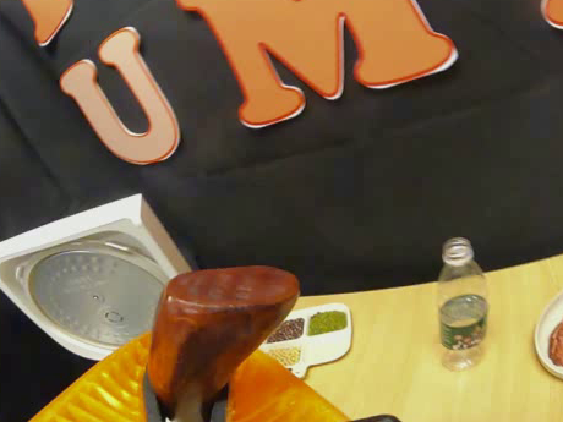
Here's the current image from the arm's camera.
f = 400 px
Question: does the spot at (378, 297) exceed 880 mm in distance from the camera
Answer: No.

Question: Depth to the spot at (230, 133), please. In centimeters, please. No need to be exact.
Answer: Somewhere near 67 cm.

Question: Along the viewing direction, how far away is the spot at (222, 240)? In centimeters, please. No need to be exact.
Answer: Its depth is about 82 cm.

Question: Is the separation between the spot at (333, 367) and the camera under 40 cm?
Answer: No.

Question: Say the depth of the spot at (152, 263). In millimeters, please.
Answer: About 364 mm.

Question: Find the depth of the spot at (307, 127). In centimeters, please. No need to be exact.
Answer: Depth: 61 cm.

